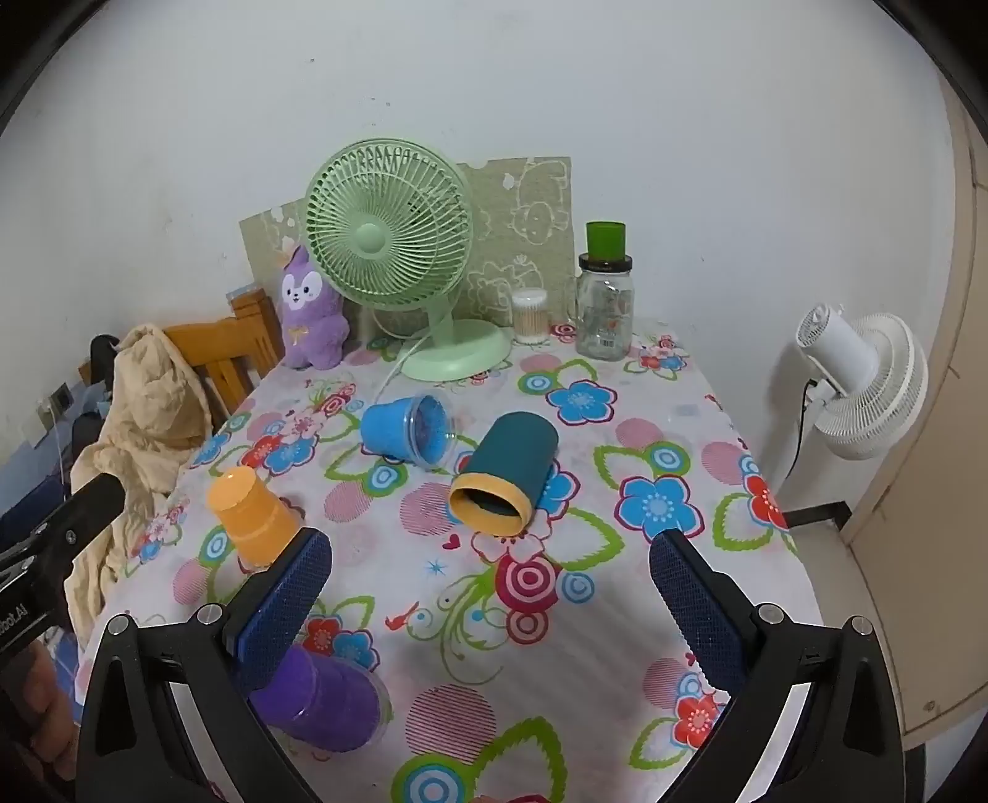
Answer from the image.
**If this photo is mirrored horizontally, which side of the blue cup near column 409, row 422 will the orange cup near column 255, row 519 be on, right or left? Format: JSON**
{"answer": "right"}

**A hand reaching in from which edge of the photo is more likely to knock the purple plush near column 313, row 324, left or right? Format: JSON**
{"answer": "left"}

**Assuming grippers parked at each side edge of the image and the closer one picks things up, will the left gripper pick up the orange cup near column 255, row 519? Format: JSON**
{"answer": "yes"}

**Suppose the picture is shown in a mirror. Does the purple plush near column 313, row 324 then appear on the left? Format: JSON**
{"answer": "no"}

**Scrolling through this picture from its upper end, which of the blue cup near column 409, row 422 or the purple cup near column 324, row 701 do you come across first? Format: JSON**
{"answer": "the blue cup"}

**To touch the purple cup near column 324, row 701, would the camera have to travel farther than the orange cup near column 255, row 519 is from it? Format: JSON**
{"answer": "no"}

